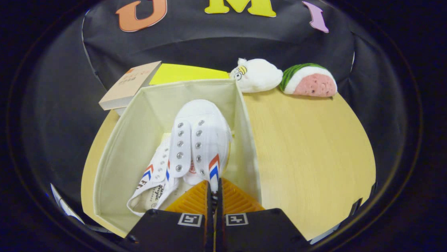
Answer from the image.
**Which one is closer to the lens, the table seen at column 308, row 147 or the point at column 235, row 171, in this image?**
point at column 235, row 171

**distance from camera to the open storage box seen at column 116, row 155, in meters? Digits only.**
0.133

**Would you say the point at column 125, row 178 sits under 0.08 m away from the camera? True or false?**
false

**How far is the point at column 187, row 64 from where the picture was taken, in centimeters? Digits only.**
57.4

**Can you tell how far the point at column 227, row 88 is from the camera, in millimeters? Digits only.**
211

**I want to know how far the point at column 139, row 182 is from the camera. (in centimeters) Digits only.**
17.7

